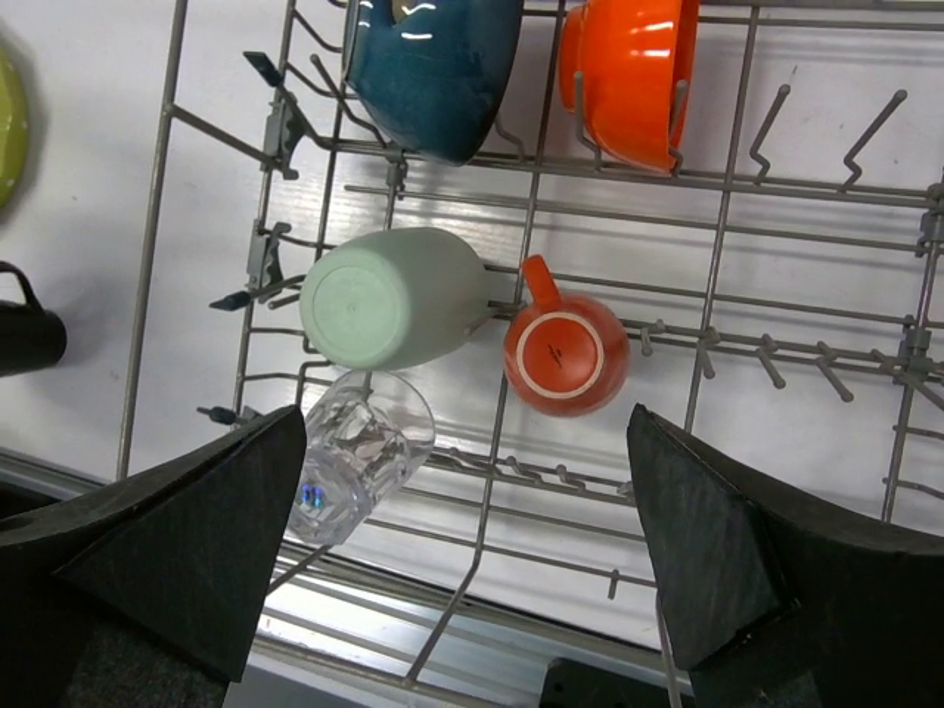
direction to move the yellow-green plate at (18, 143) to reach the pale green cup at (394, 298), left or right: right
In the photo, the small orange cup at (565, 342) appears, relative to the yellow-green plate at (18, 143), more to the right.
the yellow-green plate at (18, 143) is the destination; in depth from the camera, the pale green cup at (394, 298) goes farther
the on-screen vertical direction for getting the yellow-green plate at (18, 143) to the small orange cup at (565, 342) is down
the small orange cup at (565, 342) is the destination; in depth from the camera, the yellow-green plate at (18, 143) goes closer
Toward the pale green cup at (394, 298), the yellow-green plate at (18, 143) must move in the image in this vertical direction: down.
